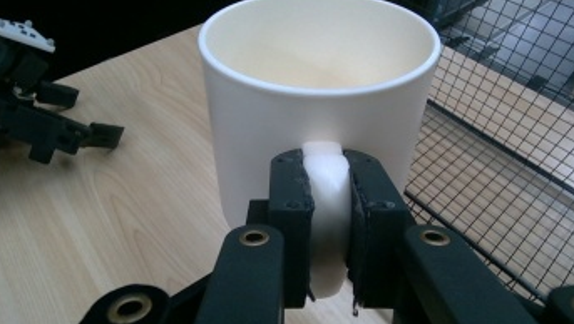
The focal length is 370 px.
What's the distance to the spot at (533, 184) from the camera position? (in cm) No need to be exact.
35 cm.
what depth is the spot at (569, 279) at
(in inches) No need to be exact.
12 in.
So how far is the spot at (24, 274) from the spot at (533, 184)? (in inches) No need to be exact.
18 in.
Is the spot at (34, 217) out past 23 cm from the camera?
Yes.
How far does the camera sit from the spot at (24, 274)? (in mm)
300 mm.
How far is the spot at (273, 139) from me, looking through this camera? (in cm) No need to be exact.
10 cm.
